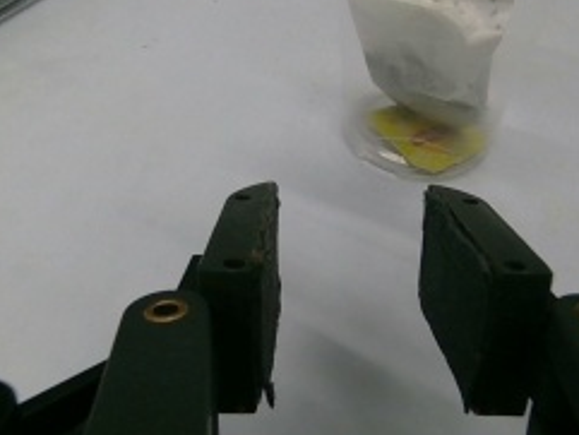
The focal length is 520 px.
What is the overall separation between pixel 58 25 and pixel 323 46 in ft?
0.376

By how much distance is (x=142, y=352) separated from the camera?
6.3 centimetres

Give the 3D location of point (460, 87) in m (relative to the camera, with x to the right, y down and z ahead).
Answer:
(0.044, -0.033, 0.133)

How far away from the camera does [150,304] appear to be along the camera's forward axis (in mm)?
72

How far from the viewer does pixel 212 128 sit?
0.180 m

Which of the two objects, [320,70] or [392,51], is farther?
[320,70]

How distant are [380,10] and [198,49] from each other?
101mm

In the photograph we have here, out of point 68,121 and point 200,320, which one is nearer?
point 200,320

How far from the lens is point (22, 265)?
147 millimetres

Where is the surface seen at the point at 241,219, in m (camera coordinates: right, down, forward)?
(-0.008, 0.000, 0.089)

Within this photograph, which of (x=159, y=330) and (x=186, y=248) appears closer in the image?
(x=159, y=330)

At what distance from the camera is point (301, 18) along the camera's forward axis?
0.224 m

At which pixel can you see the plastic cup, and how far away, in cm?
(431, 56), 13.1 cm

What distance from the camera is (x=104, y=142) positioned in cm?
17.8

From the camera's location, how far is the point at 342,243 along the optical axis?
148mm

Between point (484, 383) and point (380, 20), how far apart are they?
9.4 cm

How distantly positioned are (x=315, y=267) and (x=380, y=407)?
40 millimetres

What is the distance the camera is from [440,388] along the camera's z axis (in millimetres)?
120
